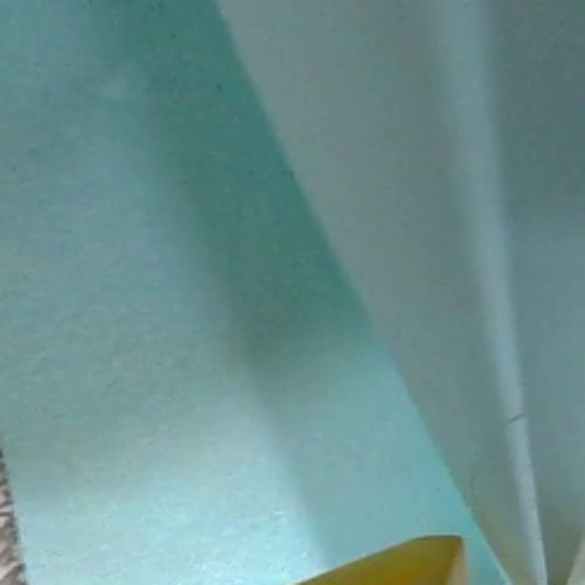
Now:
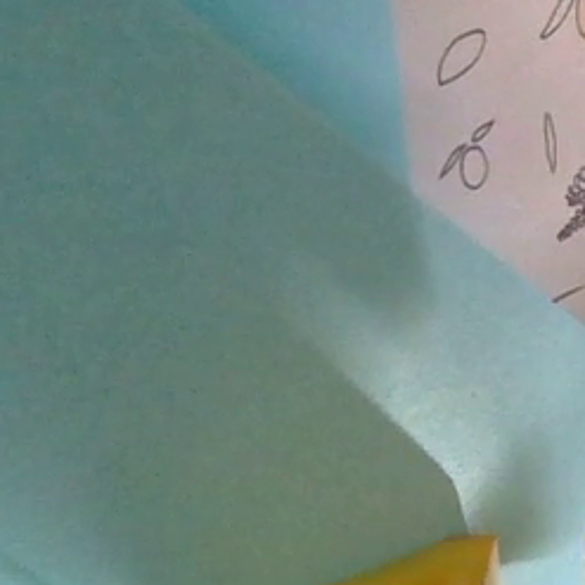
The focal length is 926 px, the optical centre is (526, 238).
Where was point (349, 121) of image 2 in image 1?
out of view
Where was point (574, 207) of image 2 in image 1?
out of view
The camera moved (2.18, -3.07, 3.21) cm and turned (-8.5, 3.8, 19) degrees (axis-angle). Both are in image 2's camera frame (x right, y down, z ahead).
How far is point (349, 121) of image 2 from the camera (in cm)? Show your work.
In image 1: out of view, so can't triangulate
Depth ≈ 9.4 cm
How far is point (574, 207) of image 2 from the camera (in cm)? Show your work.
In image 1: out of view, so can't triangulate
Depth ≈ 13.0 cm
